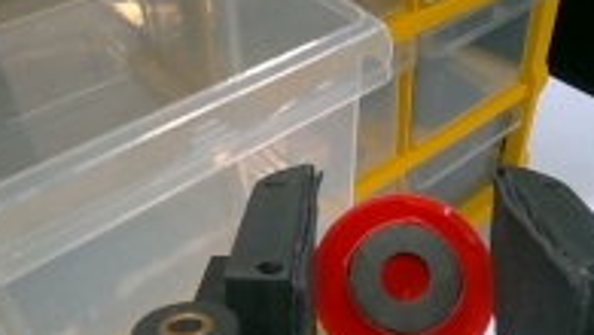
distance camera the surface at [498, 144]
Use metres. Return JSON.
=> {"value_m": 0.495}
From this vantage point, how far off is the surface at [31, 248]? Use metres. Return JSON.
=> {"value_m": 0.130}
What distance separates the red disc near [403, 284] from the camera? Use metres. Return JSON.
=> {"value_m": 0.091}
Estimate how far from the lens the surface at [175, 290] is. Use metres. Return JSON.
=> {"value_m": 0.191}
The surface at [56, 330] closer than the surface at [376, 159]? Return JSON.
=> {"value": true}
Which is at less depth: the surface at [150, 156] or the surface at [360, 71]? Return JSON.
=> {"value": "surface at [150, 156]"}
Please determine how far apart the red disc near [403, 284] and the surface at [498, 144] are. Use metres. Return JSON.
=> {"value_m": 0.429}
If I drew a straight line from the surface at [376, 159] to the surface at [175, 290], how long would it be? Use metres. Return JSON.
=> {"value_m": 0.219}
